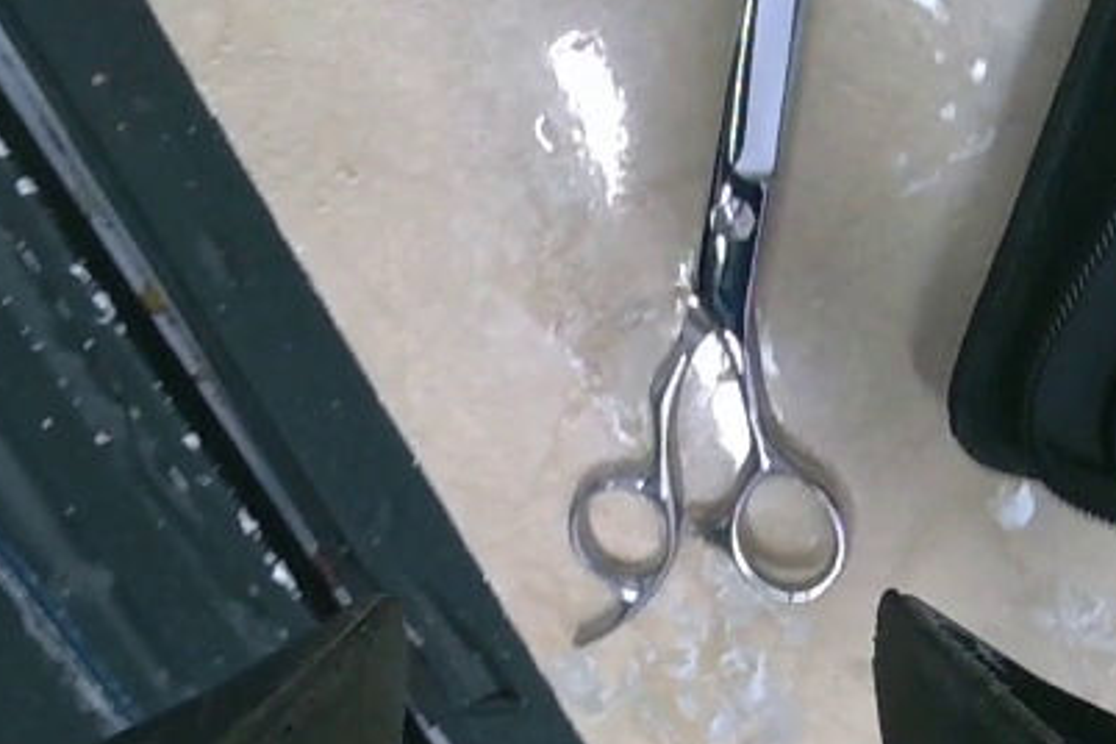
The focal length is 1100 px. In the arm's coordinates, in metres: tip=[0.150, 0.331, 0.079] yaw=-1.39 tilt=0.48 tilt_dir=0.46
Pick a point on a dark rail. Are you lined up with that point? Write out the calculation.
Dark rail: at (154, 353)
Where the gripper would land: (691, 426)
Offset right in the picture ≈ -0.112 m
Offset up in the picture ≈ 0.009 m
Picture right, in the arm's axes = (cos(yaw), sin(yaw)) = (cos(-1.39), sin(-1.39)) = (0.180, -0.984)
Picture up, in the arm's axes = (-sin(yaw), cos(yaw)) = (0.984, 0.180)
Move = offset right * picture right + offset up * picture up = -0.112 * (0.180, -0.984) + 0.009 * (0.984, 0.180) = (-0.011, 0.112) m
Goal = tip + move = (0.150, 0.331) + (-0.011, 0.112) = (0.139, 0.443) m
Length of the move = sqrt((-0.011)^2 + 0.112^2) = 0.113 m
Lined up (within 0.02 m)? 0.113 >= 0.02, so no
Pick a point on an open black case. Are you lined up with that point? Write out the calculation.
Open black case: at (1070, 326)
Where the gripper would land: (691, 426)
Offset right in the picture ≈ 0.061 m
Offset up in the picture ≈ 0.029 m
Picture right, in the arm's axes = (cos(yaw), sin(yaw)) = (cos(-1.39), sin(-1.39)) = (0.180, -0.984)
Picture up, in the arm's axes = (-sin(yaw), cos(yaw)) = (0.984, 0.180)
Move = offset right * picture right + offset up * picture up = 0.061 * (0.180, -0.984) + 0.029 * (0.984, 0.180) = (0.040, -0.055) m
Goal = tip + move = (0.150, 0.331) + (0.040, -0.055) = (0.190, 0.276) m
Length of the move = sqrt(0.040^2 + (-0.055)^2) = 0.068 m
Lined up (within 0.02 m)? 0.068 >= 0.02, so no
